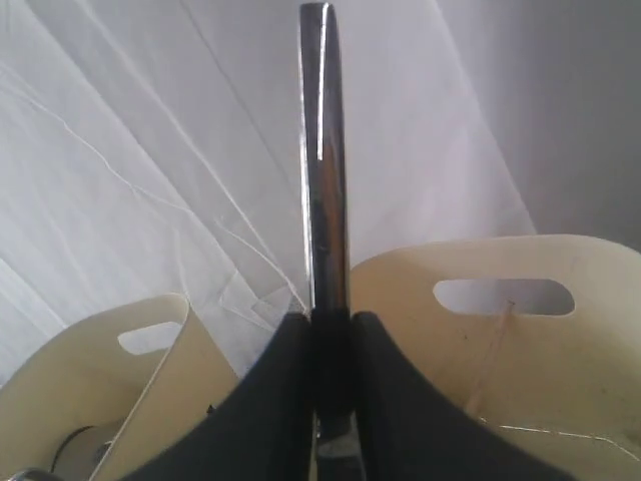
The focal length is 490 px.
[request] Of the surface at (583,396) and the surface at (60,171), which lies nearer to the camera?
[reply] The surface at (583,396).
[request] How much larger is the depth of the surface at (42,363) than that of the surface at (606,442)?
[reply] About 4.4in.
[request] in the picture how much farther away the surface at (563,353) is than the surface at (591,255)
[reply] About 1.7in.
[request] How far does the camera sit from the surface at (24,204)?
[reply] About 18.6in.
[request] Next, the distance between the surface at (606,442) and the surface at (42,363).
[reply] About 15.9in.
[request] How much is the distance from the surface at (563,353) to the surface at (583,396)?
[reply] About 1.3in.
